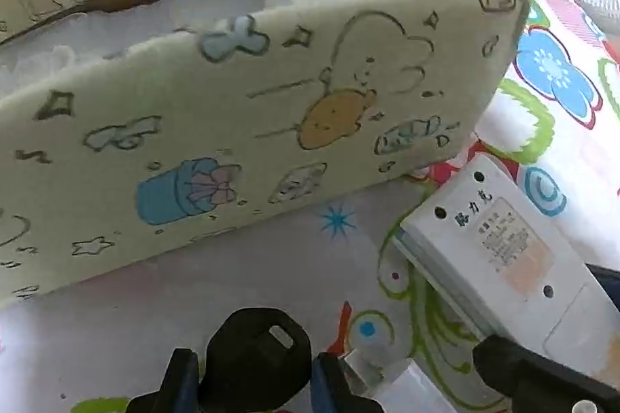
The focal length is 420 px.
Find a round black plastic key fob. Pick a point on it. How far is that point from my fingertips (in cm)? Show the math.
Where the fingertips would meet: at (249, 362), depth ~ 13.1 cm
Round black plastic key fob: at (257, 363), depth ~ 12.1 cm
Forward = object depth - fingertip depth = 12.1 - 13.1 = -1.0 cm
Right of the fingertips ~ 0.2 cm
Down from the fingertips ~ -0.2 cm
Distance = sqrt(forward**2 + right**2 + down**2) = sqrt((-1.0)**2 + 0.2**2 + (-0.2)**2) = 1.0 cm
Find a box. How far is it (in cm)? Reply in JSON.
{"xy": [177, 159], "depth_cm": 9.2}
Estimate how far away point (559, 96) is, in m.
0.187
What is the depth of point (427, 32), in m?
0.077
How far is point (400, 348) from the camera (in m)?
0.145
